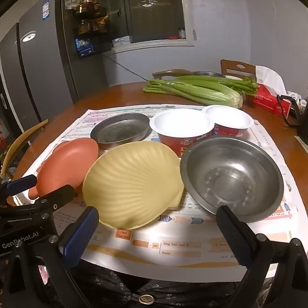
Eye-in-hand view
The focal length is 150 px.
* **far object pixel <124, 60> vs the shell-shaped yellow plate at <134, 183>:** pixel <124, 60>
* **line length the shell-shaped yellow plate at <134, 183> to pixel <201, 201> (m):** 0.107
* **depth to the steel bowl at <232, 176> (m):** 0.199
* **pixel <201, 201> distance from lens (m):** 0.133
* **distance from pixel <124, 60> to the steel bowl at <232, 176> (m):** 1.523
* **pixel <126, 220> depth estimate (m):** 0.162
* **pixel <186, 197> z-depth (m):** 0.186
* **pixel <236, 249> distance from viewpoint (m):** 0.062
